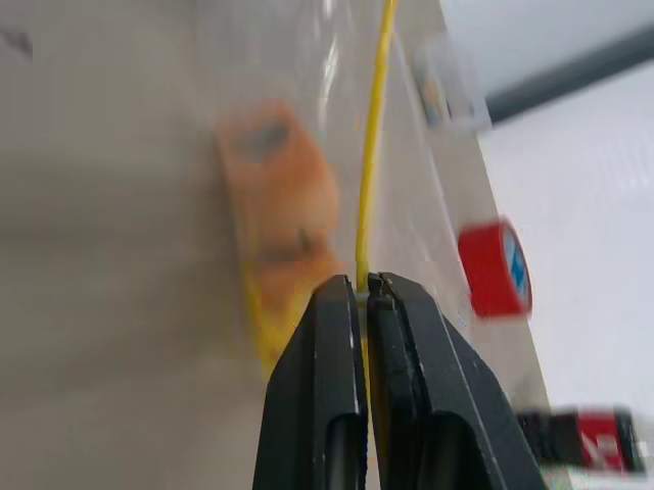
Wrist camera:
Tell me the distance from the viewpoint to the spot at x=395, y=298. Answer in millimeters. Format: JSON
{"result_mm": 78}

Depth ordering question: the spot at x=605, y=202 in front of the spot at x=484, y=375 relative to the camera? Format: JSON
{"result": false}

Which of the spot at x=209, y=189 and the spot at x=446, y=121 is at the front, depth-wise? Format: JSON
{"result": "spot at x=209, y=189"}

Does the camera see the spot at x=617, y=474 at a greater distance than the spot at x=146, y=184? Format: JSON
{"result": true}

